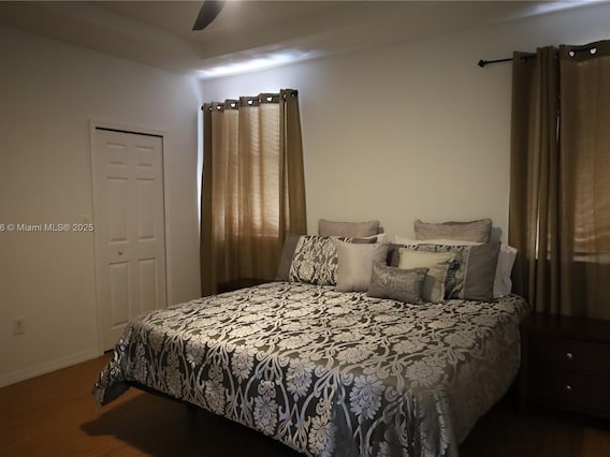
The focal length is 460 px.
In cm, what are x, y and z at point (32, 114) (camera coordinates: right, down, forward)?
(-200, -84, 334)

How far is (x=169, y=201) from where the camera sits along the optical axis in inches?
173

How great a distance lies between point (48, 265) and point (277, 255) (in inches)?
72.7

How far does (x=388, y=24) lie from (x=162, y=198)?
2527 mm

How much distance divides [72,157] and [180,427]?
2.26m

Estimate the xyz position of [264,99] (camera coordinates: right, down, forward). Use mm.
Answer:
(-371, -1191, 4223)

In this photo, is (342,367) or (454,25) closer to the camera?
(342,367)

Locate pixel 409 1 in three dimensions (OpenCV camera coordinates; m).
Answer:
(0.67, -1.45, 2.93)

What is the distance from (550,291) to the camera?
9.51 feet

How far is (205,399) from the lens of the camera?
2.14 meters

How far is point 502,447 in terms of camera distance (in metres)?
2.33

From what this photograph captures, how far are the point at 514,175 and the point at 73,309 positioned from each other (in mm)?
3411

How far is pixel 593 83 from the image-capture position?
9.03 ft

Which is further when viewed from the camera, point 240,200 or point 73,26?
point 240,200

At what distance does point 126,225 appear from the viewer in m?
4.01

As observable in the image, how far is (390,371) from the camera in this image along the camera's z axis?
173 cm

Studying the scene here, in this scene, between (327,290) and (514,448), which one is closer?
(514,448)

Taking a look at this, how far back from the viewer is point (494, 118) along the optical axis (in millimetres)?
3186

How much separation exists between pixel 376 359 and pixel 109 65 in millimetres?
3365

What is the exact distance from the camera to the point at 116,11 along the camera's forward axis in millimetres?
3264

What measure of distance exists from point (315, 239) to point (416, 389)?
207 centimetres

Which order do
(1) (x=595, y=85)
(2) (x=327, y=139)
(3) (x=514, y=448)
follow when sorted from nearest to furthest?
(3) (x=514, y=448) → (1) (x=595, y=85) → (2) (x=327, y=139)

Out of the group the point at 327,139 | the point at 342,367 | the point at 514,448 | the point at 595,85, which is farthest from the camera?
the point at 327,139
